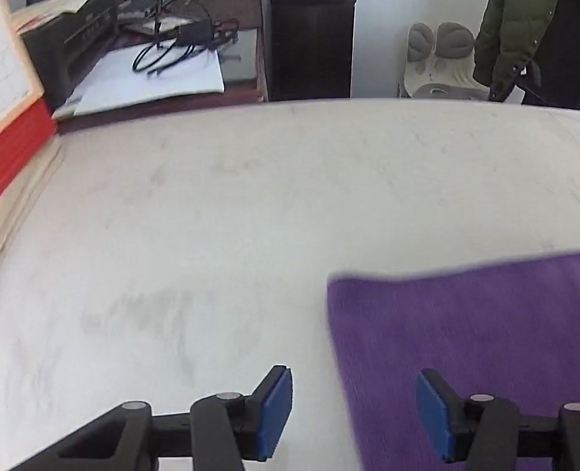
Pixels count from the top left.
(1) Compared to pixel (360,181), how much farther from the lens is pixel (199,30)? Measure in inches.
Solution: 13.9 inches.
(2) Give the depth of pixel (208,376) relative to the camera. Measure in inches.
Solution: 8.6 inches.
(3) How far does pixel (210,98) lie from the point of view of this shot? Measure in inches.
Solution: 21.0 inches.
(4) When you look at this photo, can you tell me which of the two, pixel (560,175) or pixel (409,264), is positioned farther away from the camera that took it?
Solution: Pixel (560,175).
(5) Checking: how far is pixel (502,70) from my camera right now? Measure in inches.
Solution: 43.8 inches.
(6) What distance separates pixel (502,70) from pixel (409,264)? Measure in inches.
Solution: 44.7 inches.
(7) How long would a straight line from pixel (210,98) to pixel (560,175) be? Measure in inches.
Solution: 16.5 inches.
